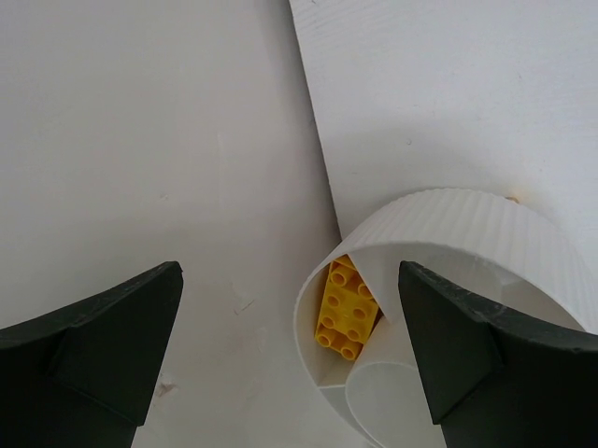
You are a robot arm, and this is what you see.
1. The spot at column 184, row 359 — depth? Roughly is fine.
17 cm
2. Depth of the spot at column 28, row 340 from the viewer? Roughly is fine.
7 cm
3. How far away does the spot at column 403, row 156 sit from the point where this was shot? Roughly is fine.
23 cm
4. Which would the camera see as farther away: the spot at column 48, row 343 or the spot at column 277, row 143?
the spot at column 277, row 143
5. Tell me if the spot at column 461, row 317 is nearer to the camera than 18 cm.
yes
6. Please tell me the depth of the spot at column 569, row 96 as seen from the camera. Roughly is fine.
18 cm
